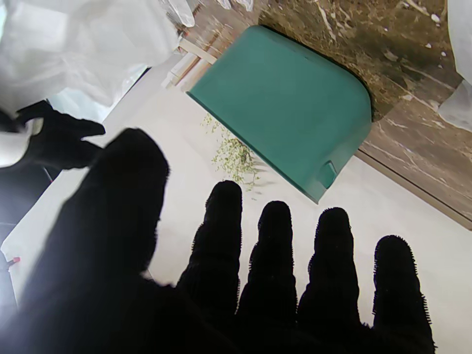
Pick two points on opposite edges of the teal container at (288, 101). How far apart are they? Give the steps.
Real span: about 14.1 cm
Opposite edges: (251, 149), (328, 59)
Apparent span = sqrt((328 - 251)^2 + (149 - 59)^2) = 118 px
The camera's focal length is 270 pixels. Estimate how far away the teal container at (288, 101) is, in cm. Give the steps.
Distance from the camera = focal length * real span / apparent span = 270 * 14.1 / 118 = 32.3 cm
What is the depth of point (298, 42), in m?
0.35
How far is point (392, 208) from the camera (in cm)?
58.1
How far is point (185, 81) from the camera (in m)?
1.06
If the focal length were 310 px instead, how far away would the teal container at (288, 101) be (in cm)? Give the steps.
Distance from the camera = focal length * real span / apparent span = 310 * 14.1 / 118 = 37.0 cm
